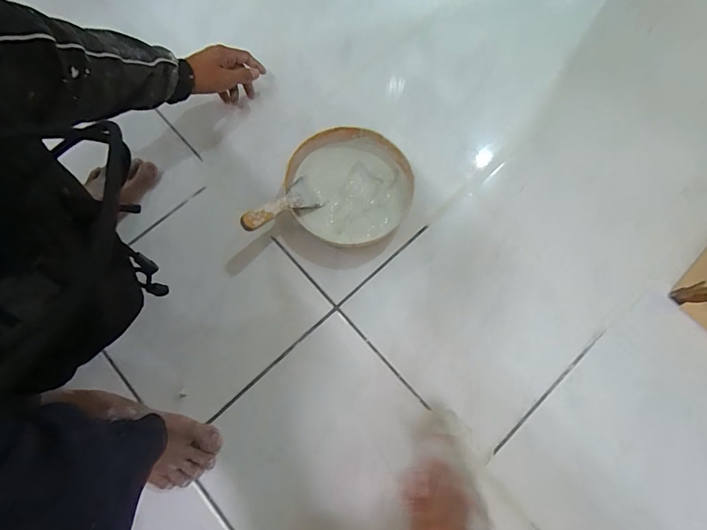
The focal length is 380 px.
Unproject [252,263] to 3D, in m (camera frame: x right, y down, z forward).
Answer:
(-0.160, -0.003, 0.600)

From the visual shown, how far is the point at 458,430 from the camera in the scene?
0.522 m

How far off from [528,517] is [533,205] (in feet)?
1.522

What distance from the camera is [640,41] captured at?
0.716 meters

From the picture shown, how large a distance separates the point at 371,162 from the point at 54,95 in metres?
0.424

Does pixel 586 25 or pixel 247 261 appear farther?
pixel 586 25

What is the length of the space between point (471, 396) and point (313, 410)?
0.231 m

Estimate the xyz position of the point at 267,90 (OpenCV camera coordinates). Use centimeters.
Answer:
(-16.0, -32.5, 70.5)

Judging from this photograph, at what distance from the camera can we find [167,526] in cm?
49.5

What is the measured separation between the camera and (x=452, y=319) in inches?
23.08

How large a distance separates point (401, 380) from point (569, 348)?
258mm

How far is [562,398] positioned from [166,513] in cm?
56.8

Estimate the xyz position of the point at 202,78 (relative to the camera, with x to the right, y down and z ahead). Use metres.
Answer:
(-0.228, -0.280, 0.569)

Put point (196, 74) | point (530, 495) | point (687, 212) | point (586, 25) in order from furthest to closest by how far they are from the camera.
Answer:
point (586, 25) → point (687, 212) → point (196, 74) → point (530, 495)

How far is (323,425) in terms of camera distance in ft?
1.805

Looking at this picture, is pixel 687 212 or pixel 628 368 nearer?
pixel 628 368

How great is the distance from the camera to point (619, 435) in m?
0.537

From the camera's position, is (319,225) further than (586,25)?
No

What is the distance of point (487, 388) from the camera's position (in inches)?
21.79

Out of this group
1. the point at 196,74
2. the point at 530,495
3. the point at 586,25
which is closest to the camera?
the point at 530,495

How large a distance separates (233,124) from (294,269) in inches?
11.78

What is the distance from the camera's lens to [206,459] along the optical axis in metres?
0.516

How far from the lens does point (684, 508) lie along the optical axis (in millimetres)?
511
